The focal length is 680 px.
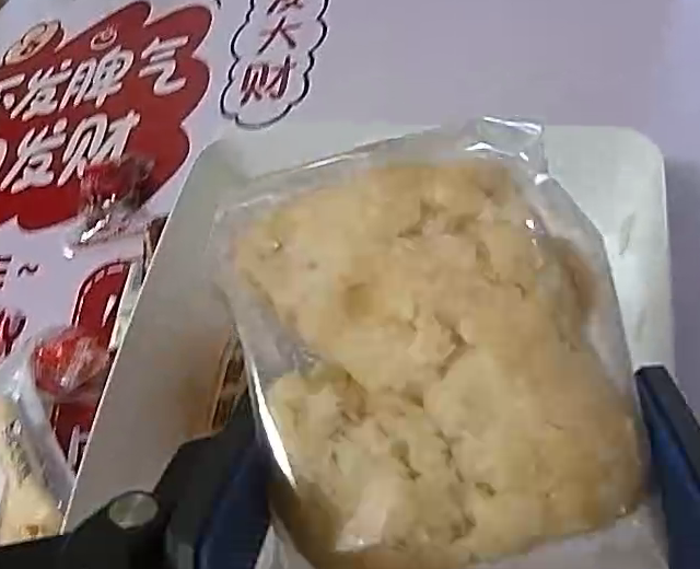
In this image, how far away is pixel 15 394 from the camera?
0.389 metres

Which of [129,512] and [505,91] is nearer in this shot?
[129,512]

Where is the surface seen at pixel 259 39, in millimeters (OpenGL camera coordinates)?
(-83, 209, -552)

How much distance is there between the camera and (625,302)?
1.102 ft

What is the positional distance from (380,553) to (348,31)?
1.637ft

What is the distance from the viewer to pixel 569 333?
0.096m

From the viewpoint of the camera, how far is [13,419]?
0.376m

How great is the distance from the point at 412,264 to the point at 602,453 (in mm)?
41

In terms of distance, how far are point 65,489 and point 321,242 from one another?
1.050 feet

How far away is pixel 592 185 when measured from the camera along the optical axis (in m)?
0.327

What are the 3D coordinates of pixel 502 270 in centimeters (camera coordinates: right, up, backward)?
(2.3, 0.2, -9.9)

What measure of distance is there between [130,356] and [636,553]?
0.265 m

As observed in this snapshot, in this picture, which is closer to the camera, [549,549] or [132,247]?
[549,549]

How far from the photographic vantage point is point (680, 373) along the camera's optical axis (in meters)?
0.313

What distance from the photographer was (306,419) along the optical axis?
0.100m

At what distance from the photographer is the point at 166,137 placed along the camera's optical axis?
0.514 m

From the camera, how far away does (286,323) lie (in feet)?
0.348

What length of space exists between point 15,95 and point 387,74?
1.348 feet

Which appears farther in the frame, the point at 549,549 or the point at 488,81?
the point at 488,81

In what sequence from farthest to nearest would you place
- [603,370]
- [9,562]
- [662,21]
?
[662,21] → [603,370] → [9,562]

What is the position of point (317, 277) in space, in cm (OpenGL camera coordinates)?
(-0.5, 0.1, -10.7)

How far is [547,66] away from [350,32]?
6.69 inches

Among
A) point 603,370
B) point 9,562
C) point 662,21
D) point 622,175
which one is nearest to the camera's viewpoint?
point 9,562
